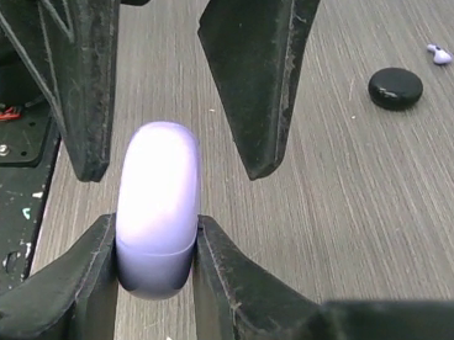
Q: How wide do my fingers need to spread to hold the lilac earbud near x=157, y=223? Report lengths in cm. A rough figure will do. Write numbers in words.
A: Two centimetres
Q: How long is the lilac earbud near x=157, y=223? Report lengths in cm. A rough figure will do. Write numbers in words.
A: Five centimetres
